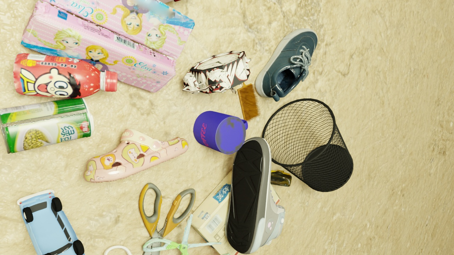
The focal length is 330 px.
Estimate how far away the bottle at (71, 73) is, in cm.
49.5
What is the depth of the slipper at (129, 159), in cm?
59.3
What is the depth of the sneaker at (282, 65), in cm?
78.9
